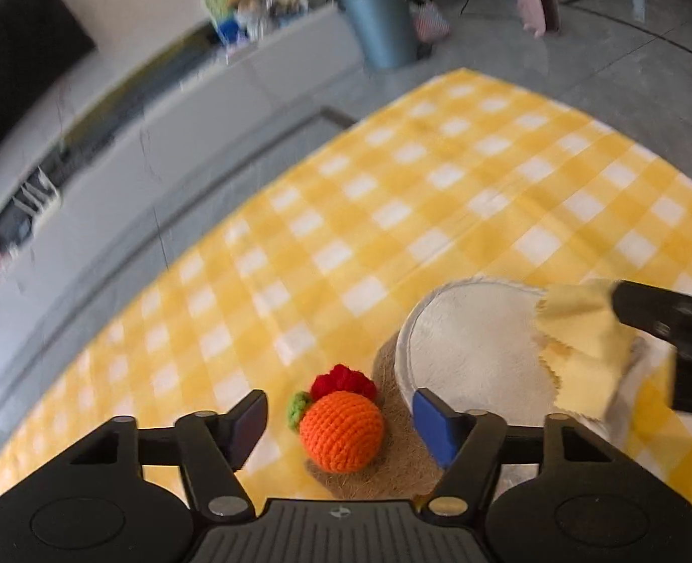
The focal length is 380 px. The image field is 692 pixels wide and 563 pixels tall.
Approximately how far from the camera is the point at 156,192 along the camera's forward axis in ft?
4.301

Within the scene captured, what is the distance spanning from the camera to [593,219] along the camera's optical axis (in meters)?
0.228

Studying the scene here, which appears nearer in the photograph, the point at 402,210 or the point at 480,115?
the point at 402,210

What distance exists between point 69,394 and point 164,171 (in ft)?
3.822

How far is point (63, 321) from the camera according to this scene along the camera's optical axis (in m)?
1.193

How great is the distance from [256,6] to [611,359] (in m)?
1.569

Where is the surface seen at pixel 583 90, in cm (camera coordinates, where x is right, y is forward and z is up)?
(73.2, 88.7, 60.4)

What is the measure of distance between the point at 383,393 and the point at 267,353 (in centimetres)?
10.5

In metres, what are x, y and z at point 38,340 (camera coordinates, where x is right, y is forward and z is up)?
(-1.335, 1.217, -0.231)

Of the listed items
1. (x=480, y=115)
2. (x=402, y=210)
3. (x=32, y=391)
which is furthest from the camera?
(x=32, y=391)

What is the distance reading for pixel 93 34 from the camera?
3.163 ft

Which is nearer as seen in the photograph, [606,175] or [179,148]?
[606,175]

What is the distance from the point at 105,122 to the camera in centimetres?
122.6

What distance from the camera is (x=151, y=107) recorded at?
1.248 meters

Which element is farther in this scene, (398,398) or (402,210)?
(402,210)

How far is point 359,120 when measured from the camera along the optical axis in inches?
44.71

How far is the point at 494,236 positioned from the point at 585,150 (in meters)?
0.134

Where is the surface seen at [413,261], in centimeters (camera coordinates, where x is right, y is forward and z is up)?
(4.7, 26.2, 1.4)

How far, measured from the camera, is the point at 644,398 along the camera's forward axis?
6.06 inches

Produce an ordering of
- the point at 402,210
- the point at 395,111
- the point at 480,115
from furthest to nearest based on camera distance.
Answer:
the point at 395,111 > the point at 480,115 > the point at 402,210

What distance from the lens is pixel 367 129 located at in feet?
1.243

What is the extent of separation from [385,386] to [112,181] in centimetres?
141.0

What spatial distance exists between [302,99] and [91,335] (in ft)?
3.843
